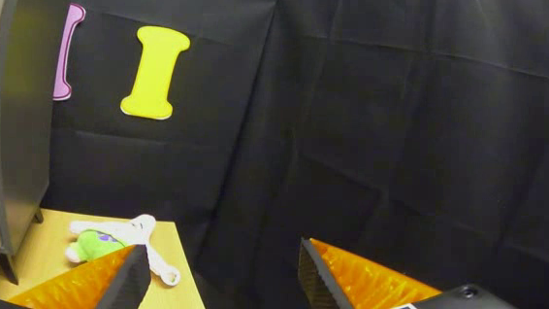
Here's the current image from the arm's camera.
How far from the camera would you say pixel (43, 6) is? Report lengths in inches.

12.9in

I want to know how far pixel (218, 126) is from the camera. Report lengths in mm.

1027mm

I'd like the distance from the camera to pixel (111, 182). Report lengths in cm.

91.5cm

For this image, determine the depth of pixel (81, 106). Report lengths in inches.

30.1in

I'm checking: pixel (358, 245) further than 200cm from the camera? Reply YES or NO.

NO

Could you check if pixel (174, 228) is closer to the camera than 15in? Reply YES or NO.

NO

